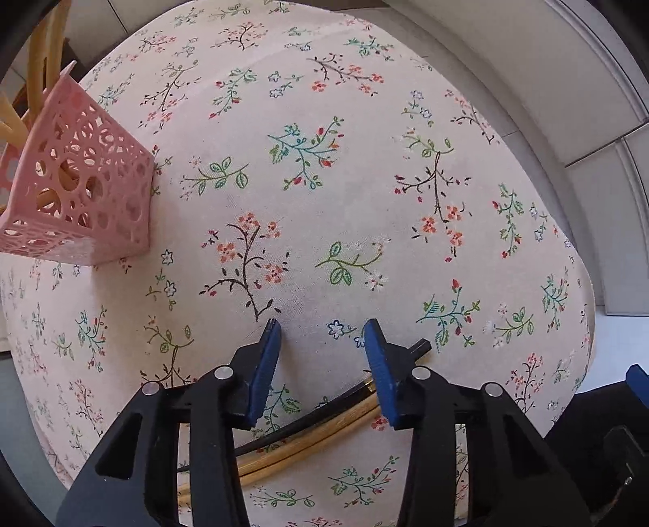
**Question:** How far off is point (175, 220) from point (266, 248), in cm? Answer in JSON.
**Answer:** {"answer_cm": 6.1}

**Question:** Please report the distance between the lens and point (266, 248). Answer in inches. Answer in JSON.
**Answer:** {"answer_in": 5.1}

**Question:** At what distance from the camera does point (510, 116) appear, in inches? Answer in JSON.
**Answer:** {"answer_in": 17.9}

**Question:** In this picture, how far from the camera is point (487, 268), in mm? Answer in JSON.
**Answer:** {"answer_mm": 135}

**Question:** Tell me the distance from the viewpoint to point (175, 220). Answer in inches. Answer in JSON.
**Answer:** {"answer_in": 5.1}

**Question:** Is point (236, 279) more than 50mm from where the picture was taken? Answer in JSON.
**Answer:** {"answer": true}

